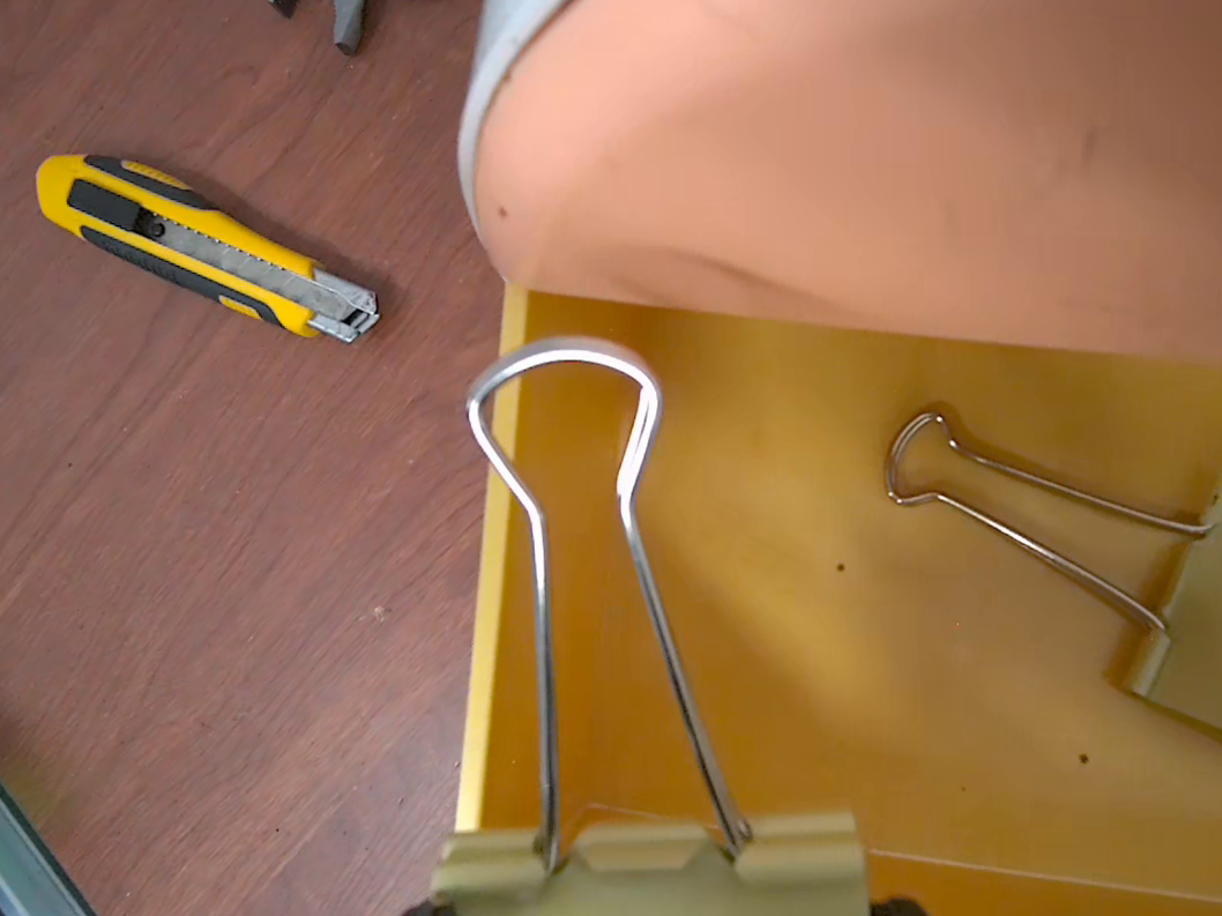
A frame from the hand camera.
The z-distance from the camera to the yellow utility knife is 30 centimetres.
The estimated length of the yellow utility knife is 15 centimetres.
